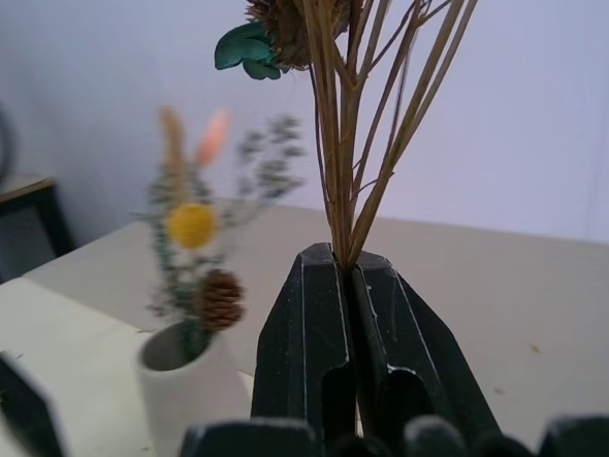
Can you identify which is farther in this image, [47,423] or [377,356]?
[47,423]

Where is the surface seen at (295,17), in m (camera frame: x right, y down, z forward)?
(-0.002, -0.052, 0.098)

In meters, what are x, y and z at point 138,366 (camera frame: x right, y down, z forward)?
(-0.107, 0.089, 0.263)

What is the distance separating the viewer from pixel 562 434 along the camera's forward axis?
4.7 centimetres

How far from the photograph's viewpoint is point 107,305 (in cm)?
61.0

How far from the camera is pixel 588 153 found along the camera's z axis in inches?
20.00

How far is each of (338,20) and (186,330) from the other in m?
0.235

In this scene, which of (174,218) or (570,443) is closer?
(570,443)

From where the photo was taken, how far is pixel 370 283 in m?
0.075

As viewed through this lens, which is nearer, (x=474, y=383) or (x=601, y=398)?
(x=474, y=383)

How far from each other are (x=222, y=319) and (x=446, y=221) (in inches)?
18.44

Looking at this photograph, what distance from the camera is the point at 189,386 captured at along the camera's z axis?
0.255 meters

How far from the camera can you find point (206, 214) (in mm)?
227

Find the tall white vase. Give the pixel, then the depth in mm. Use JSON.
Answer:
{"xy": [182, 381], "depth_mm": 253}

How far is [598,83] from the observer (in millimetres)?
474

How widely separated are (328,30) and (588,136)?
553 millimetres

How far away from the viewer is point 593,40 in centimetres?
46.0

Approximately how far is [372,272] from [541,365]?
407 mm
